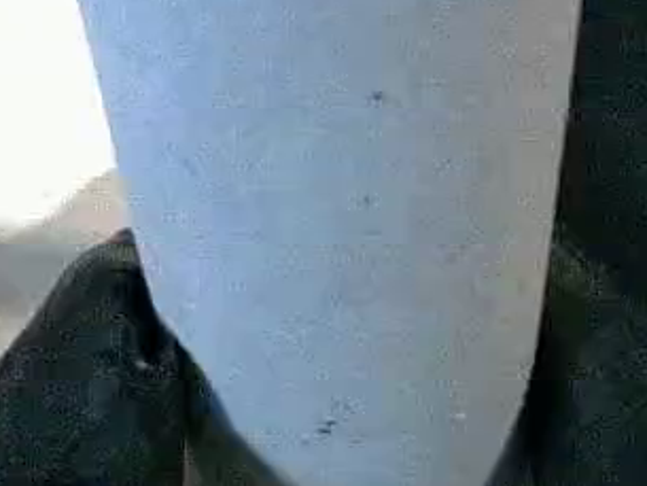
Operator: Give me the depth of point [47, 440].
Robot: That's 6.8 centimeters.
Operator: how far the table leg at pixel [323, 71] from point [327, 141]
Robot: It's about 0.6 centimeters.
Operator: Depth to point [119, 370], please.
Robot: Point [119, 370] sits about 7.5 centimeters away.
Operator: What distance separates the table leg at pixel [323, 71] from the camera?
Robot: 5.8 centimeters, roughly.
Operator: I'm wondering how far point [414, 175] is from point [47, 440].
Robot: That's roughly 3.6 centimeters.
